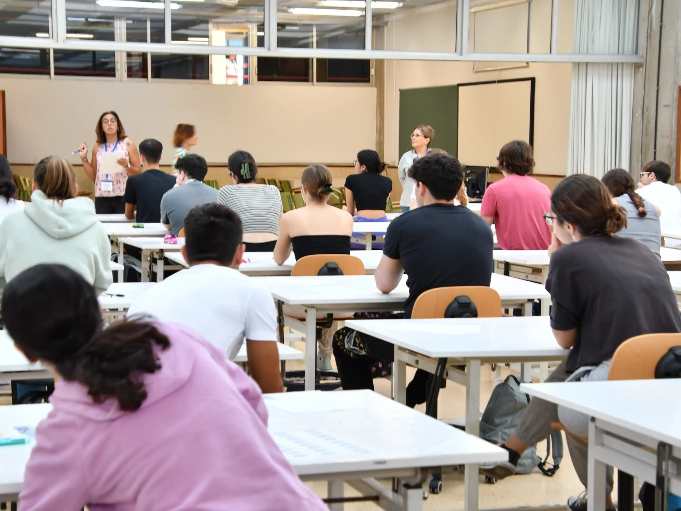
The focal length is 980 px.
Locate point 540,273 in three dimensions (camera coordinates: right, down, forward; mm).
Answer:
(1212, 106, 5959)

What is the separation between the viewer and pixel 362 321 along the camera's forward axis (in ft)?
12.1

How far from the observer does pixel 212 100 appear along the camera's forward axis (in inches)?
585

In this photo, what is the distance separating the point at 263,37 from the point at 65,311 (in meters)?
9.24

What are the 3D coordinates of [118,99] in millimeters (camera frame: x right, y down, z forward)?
(-3234, -2267, 14269)

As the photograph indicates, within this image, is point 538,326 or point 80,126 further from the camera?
point 80,126

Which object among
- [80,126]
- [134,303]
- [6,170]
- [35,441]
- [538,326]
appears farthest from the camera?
[80,126]

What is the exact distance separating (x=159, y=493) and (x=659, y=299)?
2.09m

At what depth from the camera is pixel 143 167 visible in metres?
9.08

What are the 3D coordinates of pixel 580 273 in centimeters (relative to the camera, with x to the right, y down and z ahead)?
(76, 6, 312)

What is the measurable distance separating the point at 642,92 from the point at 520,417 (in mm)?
8452

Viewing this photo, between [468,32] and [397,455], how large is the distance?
995 cm

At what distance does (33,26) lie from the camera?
10004mm

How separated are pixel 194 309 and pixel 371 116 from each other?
44.2 ft

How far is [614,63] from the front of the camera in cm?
1132

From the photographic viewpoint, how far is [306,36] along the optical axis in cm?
1181

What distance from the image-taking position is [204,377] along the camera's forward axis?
5.09ft

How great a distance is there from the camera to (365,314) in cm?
479

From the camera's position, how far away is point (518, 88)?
12.6m

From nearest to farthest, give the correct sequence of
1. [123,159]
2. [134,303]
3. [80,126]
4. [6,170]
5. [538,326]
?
[134,303] < [538,326] < [6,170] < [123,159] < [80,126]

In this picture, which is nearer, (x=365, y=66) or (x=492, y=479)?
(x=492, y=479)

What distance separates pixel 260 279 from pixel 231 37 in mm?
7032

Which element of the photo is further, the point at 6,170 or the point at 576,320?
the point at 6,170
